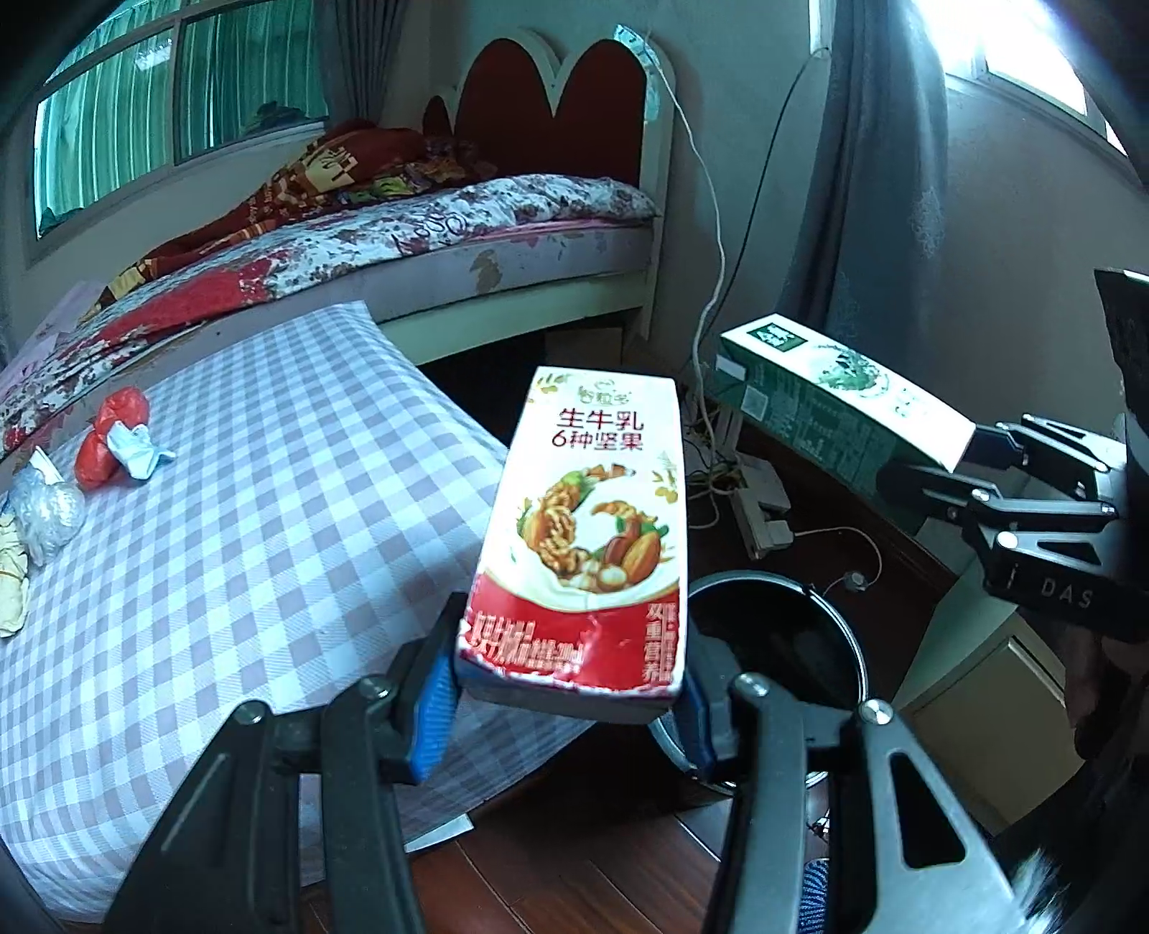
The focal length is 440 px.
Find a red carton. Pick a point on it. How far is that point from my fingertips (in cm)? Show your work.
Where the fingertips would meet: pixel (560, 605), depth ≈ 13.1 cm
Red carton: pixel (586, 536), depth ≈ 10.9 cm
Ahead = object depth - fingertip depth = 10.9 - 13.1 = -2.2 cm
Right of the fingertips ≈ 0.6 cm
Down from the fingertips ≈ -2.3 cm
Distance = √(ahead² + right² + down²) = √((-2.2)² + 0.6² + (-2.3)²) = 3.2 cm
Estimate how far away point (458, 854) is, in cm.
39.0
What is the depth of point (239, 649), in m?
0.152
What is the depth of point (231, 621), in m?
0.162
